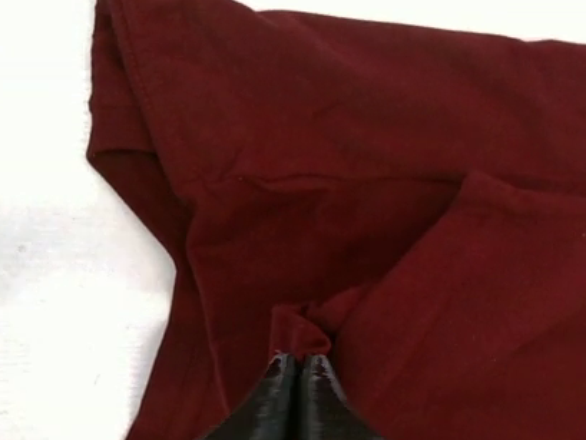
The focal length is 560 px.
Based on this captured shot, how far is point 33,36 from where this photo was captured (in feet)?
0.789

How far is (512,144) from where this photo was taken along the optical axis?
10.68 inches

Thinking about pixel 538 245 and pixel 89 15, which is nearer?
pixel 89 15

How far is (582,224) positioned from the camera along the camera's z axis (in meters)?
0.272

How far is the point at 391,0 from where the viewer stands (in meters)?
0.266

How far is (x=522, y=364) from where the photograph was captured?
0.281 m

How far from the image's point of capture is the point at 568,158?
27.5 centimetres

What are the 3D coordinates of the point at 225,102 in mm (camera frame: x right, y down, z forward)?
(-28, -49, 244)

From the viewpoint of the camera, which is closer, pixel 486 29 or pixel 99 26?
pixel 99 26

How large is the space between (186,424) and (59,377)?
0.060 m

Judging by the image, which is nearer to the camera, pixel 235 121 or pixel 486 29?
pixel 235 121

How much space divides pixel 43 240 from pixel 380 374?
15.9cm

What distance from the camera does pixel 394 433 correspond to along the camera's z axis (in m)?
0.267

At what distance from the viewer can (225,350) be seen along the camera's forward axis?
0.805ft

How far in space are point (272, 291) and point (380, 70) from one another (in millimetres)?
112

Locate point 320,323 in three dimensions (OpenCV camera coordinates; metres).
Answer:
(0.013, 0.048, 0.256)

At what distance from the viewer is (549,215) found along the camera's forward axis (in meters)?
0.269

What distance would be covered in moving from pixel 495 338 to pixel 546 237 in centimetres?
5.7

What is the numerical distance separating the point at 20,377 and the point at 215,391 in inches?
3.32

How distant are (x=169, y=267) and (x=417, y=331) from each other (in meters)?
0.117

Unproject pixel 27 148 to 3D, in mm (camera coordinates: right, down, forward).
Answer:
(-110, -29, 242)
